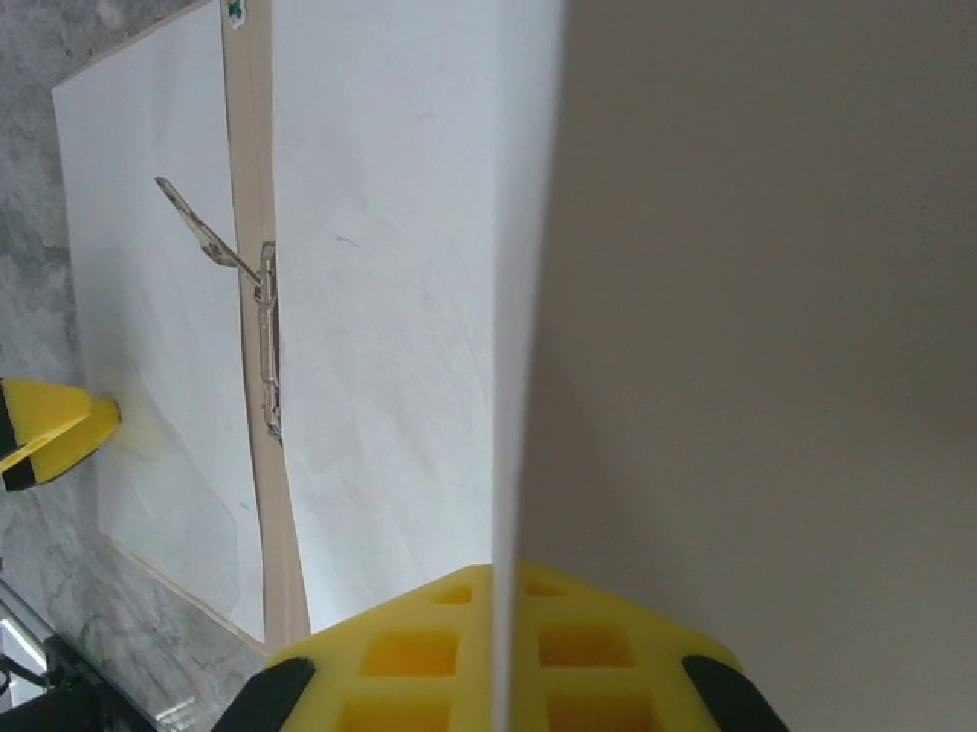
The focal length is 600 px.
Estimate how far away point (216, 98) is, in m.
0.262
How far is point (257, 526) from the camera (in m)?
0.287
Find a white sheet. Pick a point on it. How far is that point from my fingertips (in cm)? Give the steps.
Where the fingertips would meet: at (497, 592), depth ≈ 9.3 cm
White sheet: at (141, 115), depth ≈ 30.9 cm
Forward = object depth - fingertip depth = 30.9 - 9.3 = 21.6 cm
Right of the fingertips ≈ -18.4 cm
Down from the fingertips ≈ -16.7 cm
Total distance = √(forward² + right² + down²) = √(21.6² + (-18.4)² + (-16.7)²) = 32.9 cm
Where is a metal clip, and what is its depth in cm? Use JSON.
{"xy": [219, 252], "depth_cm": 27.6}
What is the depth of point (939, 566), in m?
0.119
